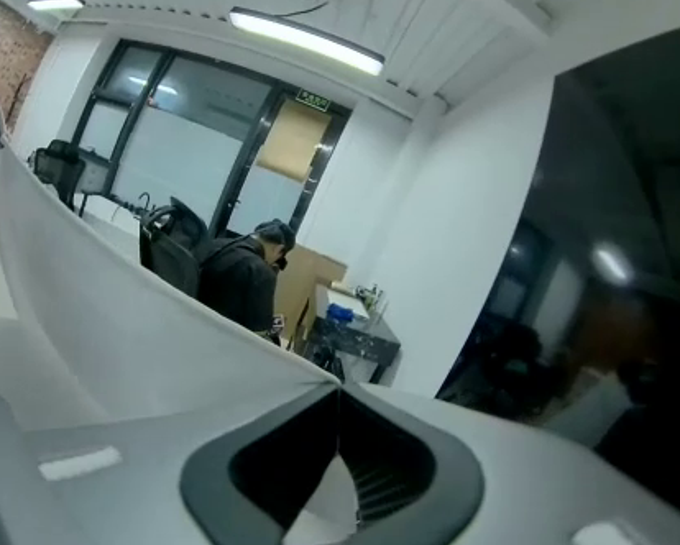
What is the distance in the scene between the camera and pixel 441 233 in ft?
4.541

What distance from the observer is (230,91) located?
2335 millimetres

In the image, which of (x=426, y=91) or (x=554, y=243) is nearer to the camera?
(x=554, y=243)

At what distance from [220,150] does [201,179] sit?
0.405 metres

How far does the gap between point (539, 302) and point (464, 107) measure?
209.0cm

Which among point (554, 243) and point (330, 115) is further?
point (330, 115)

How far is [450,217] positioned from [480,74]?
1.306 meters

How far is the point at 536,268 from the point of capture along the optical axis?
0.257 metres

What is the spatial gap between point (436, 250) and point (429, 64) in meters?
1.641

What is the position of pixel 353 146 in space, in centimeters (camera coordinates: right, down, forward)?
(14.1, -127.5, 234.1)

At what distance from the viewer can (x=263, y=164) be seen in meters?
2.560

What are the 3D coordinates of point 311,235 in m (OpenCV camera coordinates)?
(-0.291, -0.374, 2.474)

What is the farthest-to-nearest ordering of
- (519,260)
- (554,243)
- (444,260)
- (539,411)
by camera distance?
1. (444,260)
2. (519,260)
3. (554,243)
4. (539,411)

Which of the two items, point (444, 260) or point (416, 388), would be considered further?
point (444, 260)

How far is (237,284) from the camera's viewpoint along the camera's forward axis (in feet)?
3.195

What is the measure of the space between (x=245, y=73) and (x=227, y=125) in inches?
26.59

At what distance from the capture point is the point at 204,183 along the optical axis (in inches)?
99.13

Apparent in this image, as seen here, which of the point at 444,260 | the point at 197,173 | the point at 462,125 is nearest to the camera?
the point at 444,260

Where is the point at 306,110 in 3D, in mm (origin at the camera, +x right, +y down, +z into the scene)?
(-382, -1820, 2470)

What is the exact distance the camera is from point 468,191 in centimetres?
124.5

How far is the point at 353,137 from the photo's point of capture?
7.616 feet

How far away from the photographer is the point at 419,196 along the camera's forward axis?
189.4 cm

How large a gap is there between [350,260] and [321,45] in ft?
6.020
